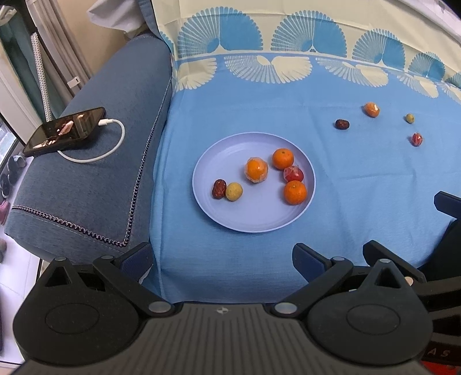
<question>pos of the phone relative to cam, x right, y down, z forward, in cm</question>
<answer>[-24.2, -9.3, 25.0]</answer>
<question>Estimate the offset from the camera to the dark date in cm, expressed along x right, y down, z forward.</question>
<answer>[-0.8, -0.5, 34.0]</answer>
